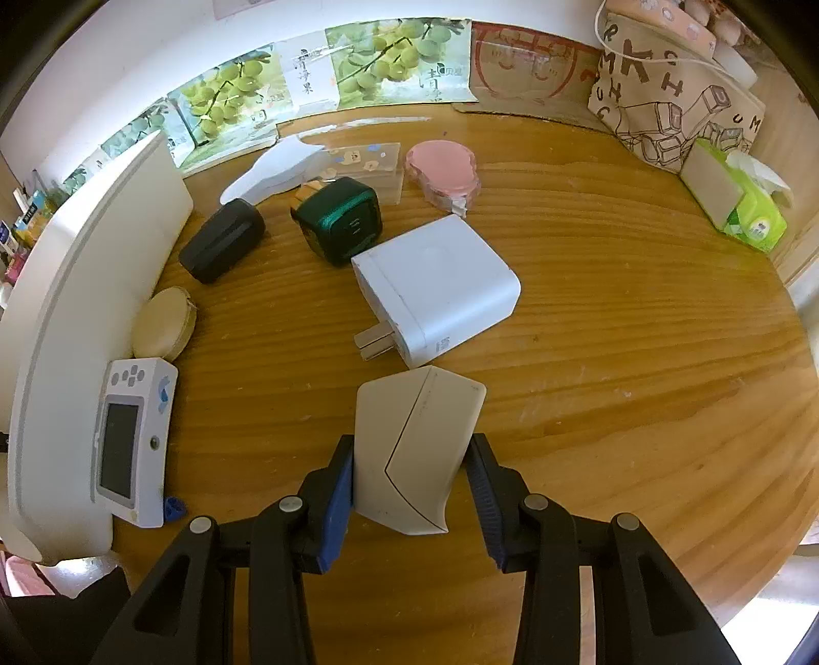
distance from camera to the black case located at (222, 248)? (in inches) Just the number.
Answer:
6.1
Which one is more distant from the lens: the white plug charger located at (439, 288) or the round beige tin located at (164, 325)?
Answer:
round beige tin
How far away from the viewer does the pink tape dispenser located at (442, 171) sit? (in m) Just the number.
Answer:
0.175
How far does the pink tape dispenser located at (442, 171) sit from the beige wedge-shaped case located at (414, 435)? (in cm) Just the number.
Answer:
16.3
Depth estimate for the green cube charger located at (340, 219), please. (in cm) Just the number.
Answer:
13.7
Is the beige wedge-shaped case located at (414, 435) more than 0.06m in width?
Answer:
no
